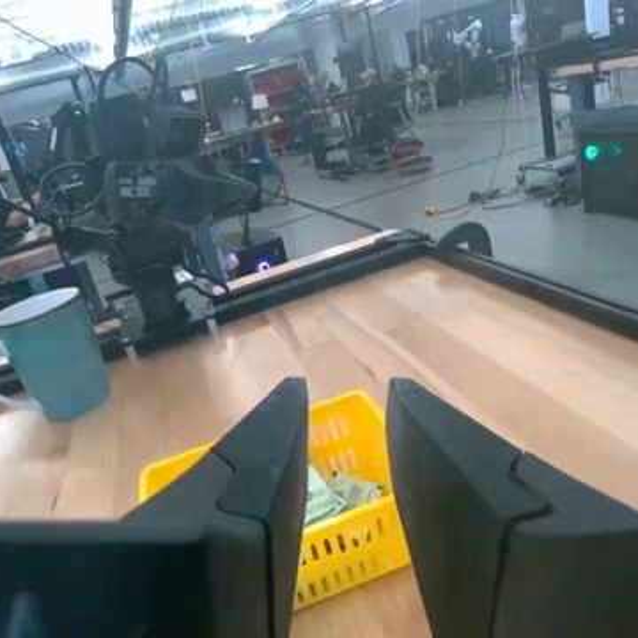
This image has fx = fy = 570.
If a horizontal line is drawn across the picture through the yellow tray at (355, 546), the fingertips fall above it.
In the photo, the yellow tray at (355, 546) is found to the right of the gripper.
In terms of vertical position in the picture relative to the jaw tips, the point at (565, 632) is further down.
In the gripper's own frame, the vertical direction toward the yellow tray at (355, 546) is down.
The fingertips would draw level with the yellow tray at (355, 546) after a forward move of 131 millimetres.
